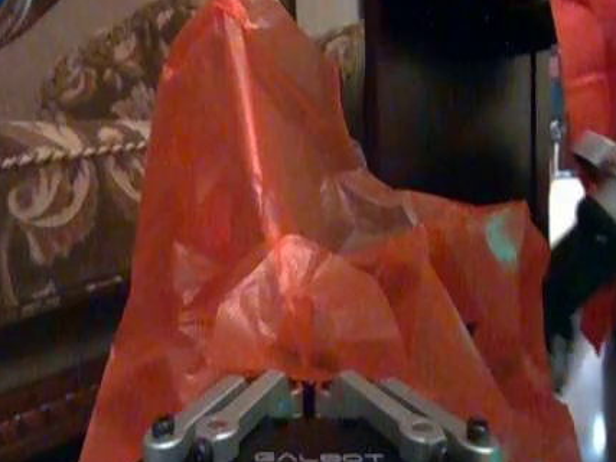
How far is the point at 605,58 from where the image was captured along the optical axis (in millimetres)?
590

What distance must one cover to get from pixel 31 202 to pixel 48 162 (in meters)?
0.054

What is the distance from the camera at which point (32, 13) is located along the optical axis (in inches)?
61.47

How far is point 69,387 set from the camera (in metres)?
0.774

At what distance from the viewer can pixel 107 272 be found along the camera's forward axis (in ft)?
2.403

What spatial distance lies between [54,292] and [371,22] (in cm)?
62.0

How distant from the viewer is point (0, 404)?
69.5cm

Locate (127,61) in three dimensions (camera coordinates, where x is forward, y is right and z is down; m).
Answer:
(1.491, -0.593, -0.418)

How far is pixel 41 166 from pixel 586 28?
2.489ft

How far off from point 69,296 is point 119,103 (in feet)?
2.763

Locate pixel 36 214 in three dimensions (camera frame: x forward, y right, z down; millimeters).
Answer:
(657, -395, -18)

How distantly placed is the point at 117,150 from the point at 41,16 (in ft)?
3.655

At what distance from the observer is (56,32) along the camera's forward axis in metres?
1.576

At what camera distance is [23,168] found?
0.652 metres

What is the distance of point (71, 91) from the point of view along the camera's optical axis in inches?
52.55

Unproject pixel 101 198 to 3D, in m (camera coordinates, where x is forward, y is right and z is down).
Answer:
(0.736, -0.333, -0.039)

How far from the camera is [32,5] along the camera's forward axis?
1570 mm

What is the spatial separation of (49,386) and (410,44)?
0.790 meters
